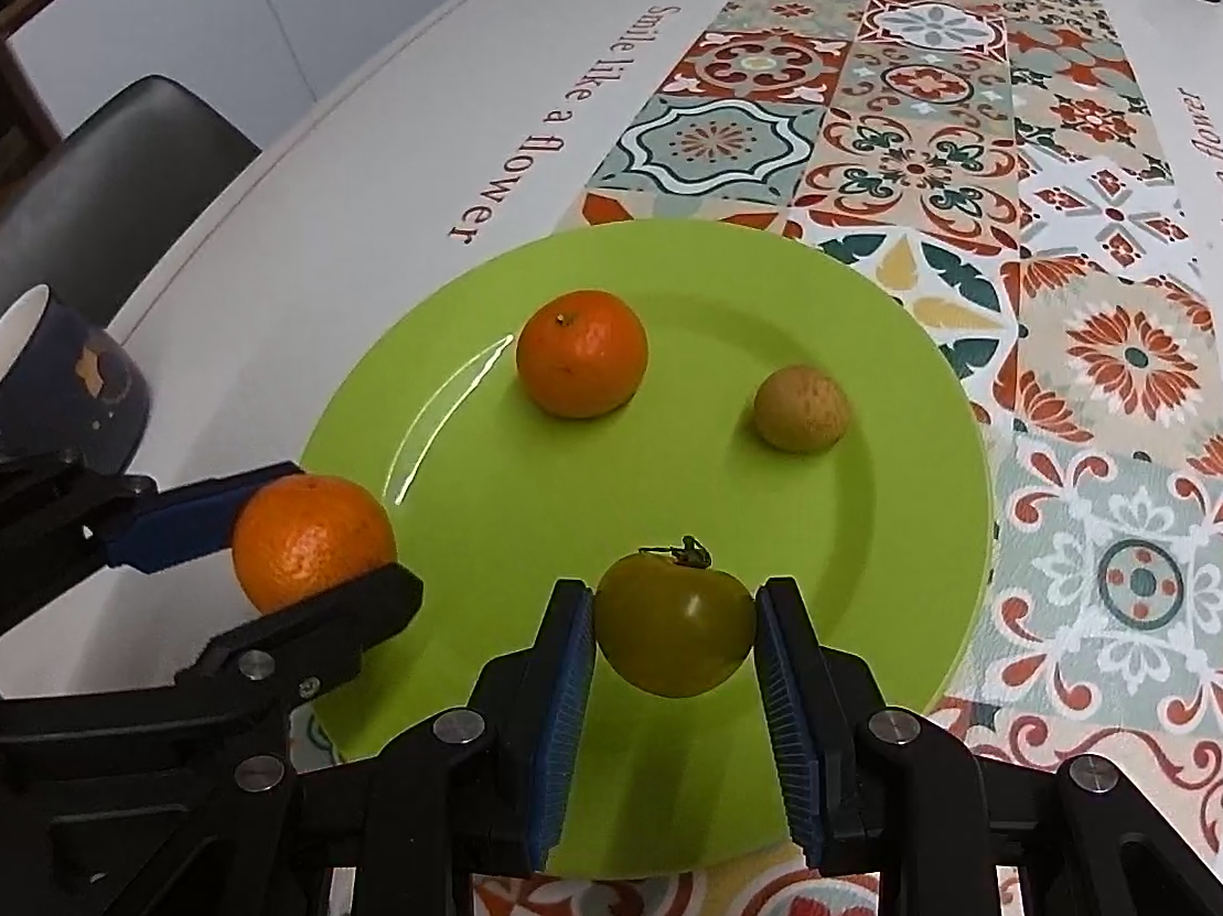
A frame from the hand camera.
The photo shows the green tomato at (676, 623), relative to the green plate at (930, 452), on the left.
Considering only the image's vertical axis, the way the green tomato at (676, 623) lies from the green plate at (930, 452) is down.
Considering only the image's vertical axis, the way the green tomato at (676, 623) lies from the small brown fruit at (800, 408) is down.
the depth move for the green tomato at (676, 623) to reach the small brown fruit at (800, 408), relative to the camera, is farther
